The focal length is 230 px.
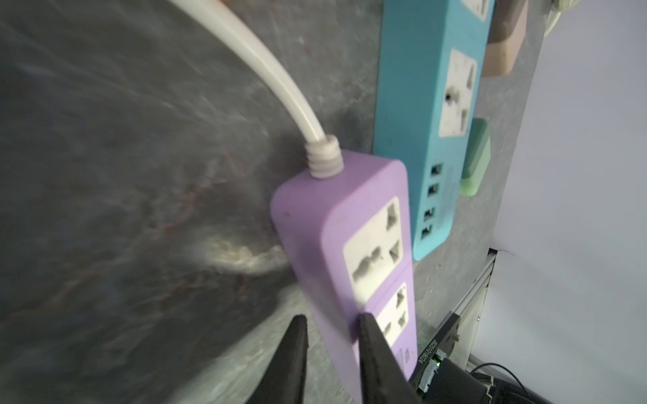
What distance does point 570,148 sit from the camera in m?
0.368

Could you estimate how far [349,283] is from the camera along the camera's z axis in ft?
0.266

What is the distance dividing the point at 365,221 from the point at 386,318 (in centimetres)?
5.8

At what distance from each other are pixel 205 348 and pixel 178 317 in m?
0.018

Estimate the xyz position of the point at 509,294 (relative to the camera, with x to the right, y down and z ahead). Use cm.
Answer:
(40.3, 19.8, 50.3)

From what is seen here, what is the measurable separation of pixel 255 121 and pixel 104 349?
0.252 ft

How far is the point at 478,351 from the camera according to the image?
590 mm

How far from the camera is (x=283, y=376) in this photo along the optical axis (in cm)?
6.2

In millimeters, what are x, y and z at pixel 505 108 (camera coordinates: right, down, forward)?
(216, -102, 276)

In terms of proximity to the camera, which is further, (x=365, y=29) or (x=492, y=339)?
(x=492, y=339)

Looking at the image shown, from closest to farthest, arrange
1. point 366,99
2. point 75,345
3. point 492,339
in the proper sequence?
point 75,345, point 366,99, point 492,339

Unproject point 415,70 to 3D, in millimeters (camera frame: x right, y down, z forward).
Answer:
(38, -52, 98)

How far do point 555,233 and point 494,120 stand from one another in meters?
0.315

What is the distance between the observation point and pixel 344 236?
0.074 m

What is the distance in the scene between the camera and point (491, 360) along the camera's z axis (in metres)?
0.573

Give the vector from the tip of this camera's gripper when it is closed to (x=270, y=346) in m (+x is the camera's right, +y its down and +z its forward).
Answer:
(-0.026, 0.014, 0.013)

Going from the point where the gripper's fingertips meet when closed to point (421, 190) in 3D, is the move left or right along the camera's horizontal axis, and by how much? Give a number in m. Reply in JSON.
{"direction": "right", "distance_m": 0.045}

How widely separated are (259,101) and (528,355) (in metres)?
0.740

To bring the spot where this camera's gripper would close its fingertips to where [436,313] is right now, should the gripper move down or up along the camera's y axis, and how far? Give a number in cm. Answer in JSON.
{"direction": "down", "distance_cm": 8.2}

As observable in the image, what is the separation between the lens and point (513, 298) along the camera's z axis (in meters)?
0.501

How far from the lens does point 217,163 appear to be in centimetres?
7.3

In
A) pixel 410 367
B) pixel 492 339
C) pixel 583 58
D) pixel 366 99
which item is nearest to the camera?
pixel 366 99

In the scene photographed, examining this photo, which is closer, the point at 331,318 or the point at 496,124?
the point at 331,318

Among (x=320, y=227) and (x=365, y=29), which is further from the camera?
(x=365, y=29)

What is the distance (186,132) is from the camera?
6.5cm

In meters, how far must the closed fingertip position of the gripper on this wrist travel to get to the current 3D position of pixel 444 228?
0.089

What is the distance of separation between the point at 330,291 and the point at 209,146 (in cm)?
6.0
